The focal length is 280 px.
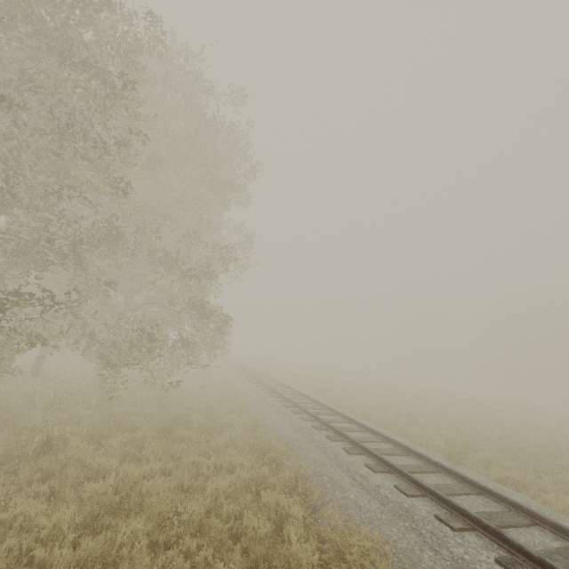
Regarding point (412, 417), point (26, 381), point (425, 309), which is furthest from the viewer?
point (425, 309)

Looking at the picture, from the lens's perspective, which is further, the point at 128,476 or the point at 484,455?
the point at 484,455

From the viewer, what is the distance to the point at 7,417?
766 centimetres

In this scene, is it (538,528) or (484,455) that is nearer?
(538,528)

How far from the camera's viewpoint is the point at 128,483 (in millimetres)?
5660

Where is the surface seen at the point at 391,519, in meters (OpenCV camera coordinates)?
(1.95, 4.28, 5.18)

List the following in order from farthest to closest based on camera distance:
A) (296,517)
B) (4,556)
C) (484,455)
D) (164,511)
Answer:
(484,455), (296,517), (164,511), (4,556)

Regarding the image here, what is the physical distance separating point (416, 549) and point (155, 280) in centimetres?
1090

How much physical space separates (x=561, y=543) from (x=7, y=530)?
8771 millimetres

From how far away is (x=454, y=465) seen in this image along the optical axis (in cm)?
855

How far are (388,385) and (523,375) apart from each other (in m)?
31.2

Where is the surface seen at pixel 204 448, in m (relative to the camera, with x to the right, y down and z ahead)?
(-2.26, 4.60, 7.98)

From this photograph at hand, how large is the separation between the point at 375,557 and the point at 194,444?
5.82 m

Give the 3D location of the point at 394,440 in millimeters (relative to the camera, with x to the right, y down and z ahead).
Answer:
(3470, 4932, 8992)

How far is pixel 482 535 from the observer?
15.6 ft

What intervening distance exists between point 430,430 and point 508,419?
40.6ft

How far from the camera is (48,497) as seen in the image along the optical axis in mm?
5305

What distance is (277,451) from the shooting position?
308 inches

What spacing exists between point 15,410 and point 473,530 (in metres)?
11.1

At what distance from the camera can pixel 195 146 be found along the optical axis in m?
11.7

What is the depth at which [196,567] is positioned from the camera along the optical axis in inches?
166

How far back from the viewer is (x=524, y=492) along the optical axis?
7641 mm

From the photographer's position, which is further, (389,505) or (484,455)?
(484,455)
